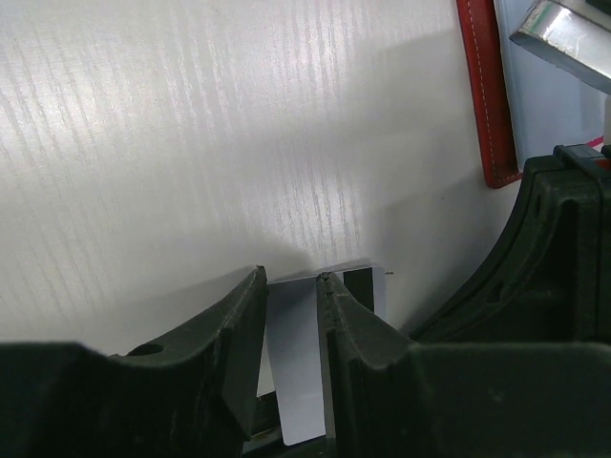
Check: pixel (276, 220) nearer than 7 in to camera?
yes
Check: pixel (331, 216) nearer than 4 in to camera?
no
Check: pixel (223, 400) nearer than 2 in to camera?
no
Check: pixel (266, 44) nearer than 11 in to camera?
yes
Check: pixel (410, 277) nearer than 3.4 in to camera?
no
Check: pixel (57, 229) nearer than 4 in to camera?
no
